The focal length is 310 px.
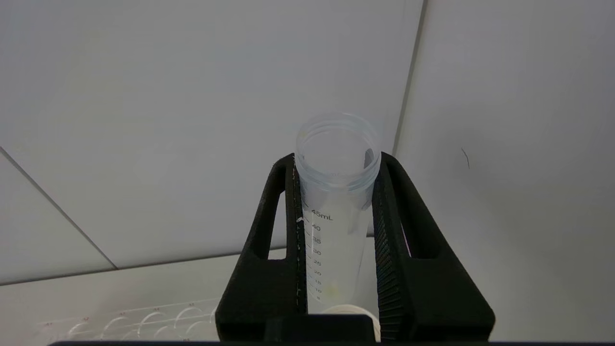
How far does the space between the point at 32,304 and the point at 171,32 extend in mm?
423

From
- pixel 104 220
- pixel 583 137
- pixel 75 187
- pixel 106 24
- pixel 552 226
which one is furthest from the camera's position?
pixel 104 220

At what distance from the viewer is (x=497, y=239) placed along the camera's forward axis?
210 mm

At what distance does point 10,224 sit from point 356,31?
0.447m

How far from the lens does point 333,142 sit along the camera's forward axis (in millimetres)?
162

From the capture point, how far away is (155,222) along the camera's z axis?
15.87 inches

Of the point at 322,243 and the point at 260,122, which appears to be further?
the point at 260,122

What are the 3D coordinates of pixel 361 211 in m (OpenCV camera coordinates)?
(0.025, 0.017, 0.156)

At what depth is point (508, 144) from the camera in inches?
7.38

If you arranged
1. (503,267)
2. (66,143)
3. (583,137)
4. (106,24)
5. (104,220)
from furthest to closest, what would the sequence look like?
(104,220) > (66,143) > (106,24) > (503,267) > (583,137)

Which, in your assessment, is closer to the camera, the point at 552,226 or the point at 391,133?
the point at 552,226

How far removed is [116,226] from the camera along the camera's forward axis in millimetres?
397

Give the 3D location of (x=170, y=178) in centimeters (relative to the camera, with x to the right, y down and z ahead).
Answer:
(-16.0, 0.2, 35.7)

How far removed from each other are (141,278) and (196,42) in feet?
1.126

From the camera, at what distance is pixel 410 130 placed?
321 mm

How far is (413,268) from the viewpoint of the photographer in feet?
0.338

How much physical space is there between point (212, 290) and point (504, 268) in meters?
0.347

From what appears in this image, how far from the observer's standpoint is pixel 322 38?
0.896 feet

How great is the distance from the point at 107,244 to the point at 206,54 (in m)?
0.307

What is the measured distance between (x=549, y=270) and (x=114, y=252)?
0.483 metres

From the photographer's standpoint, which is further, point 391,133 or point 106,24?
point 391,133

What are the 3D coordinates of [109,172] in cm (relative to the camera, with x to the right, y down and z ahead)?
(-21.9, -0.5, 33.9)

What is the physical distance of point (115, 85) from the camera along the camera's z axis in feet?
0.898
